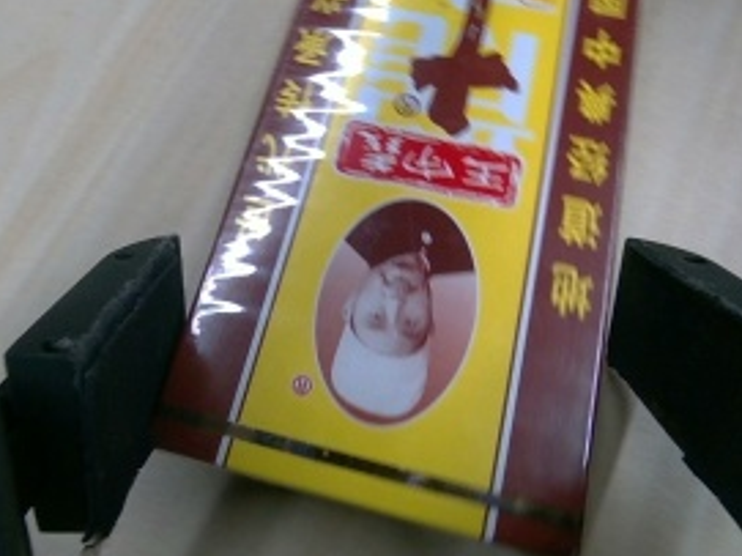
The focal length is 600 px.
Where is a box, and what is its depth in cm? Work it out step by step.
Location: (384, 373)
Edges: (235, 187), (610, 233)
Apparent span = √((610 − 235)² + (233 − 187)²) = 378 px
Real span ≈ 5.2 cm
Distance from the camera = focal length × real span ÷ apparent span = 600 × 5.2 ÷ 378 = 8.3 cm
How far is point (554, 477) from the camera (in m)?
0.078
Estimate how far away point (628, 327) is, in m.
0.087
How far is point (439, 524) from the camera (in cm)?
7.7
